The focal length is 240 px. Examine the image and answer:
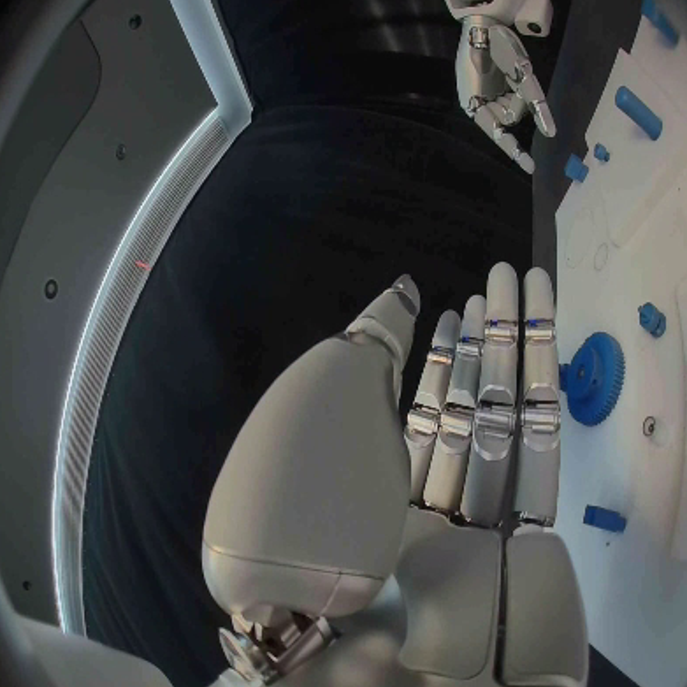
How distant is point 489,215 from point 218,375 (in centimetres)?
96.0

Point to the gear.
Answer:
(594, 378)

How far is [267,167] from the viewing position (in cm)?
95.7

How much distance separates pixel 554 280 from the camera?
223 mm

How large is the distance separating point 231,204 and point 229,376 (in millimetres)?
633

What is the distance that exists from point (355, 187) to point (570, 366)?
825mm

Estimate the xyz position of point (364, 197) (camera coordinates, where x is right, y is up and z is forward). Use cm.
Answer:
(6.4, 40.8, 77.8)

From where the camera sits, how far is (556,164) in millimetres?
257

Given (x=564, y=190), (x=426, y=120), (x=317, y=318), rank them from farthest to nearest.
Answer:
(x=426, y=120)
(x=317, y=318)
(x=564, y=190)

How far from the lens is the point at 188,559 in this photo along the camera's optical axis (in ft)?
1.725

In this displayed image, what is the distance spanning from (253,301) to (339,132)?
72.6 centimetres

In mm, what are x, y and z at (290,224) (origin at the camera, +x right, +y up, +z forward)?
(-192, 339, 808)

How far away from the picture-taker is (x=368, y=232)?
0.730 metres

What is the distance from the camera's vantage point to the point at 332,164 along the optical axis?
2.847ft

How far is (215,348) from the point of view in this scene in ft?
2.366

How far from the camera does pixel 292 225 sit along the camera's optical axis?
80.4 cm

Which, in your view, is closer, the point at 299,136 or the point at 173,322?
the point at 173,322
